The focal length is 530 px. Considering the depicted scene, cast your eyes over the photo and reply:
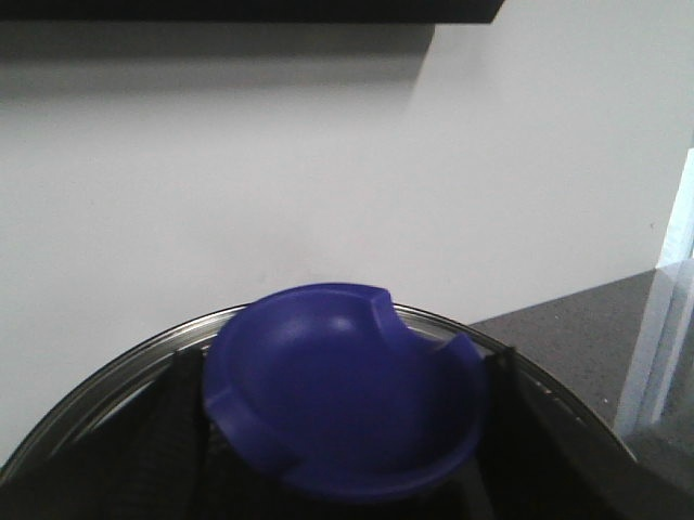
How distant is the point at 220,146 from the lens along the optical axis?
0.38 meters

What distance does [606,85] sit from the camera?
0.53 metres

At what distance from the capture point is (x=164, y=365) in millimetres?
197

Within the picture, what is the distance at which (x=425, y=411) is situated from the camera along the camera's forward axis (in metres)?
0.11

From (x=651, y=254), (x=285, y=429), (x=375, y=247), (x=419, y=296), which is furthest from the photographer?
(x=651, y=254)

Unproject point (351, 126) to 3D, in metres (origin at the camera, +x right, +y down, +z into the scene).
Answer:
(0.003, -0.088, 0.418)

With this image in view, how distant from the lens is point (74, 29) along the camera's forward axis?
1.019 feet

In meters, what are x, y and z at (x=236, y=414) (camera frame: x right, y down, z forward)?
(-0.020, 0.032, 0.099)

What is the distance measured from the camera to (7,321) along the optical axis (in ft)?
1.16

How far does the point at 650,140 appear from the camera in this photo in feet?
1.93

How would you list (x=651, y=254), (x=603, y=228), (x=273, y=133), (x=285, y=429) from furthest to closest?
(x=651, y=254) > (x=603, y=228) > (x=273, y=133) > (x=285, y=429)

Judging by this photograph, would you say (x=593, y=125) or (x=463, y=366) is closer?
(x=463, y=366)

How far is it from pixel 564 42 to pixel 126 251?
1.342 feet

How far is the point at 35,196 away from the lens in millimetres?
333

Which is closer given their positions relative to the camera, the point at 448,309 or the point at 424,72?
the point at 424,72

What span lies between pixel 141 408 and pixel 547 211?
529 mm

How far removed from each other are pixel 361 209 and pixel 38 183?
0.23 metres

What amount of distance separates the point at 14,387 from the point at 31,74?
0.21m

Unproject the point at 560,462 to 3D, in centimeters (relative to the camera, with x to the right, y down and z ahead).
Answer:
(3.0, 3.2, 7.7)

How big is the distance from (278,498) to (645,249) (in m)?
0.65

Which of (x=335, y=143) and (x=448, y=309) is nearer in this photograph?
(x=335, y=143)

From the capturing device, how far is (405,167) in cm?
45.4

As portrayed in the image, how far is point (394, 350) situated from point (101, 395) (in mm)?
117
